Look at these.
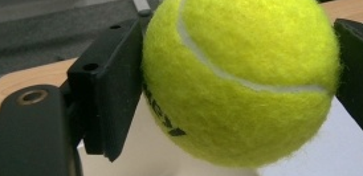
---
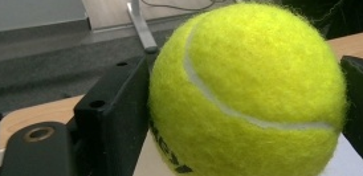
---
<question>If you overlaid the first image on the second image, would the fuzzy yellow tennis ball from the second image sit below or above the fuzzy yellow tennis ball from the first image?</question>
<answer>below</answer>
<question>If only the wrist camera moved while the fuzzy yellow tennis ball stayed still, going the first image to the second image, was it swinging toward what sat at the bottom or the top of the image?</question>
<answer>the top</answer>
